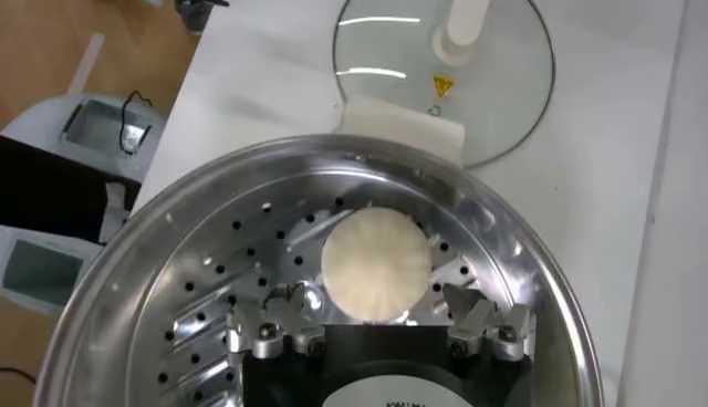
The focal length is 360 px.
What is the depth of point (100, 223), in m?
0.847
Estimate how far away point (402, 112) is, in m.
0.239
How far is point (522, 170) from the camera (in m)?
0.446
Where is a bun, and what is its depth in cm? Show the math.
Position in the image: (375, 263)
Opposite edges: (321, 264), (431, 264)
Apparent size = 431 - 321 = 110 px
Physical size ≈ 7.2 cm
Distance = focal length · physical size / apparent size = 360 · 7.2 / 110 = 23.6 cm
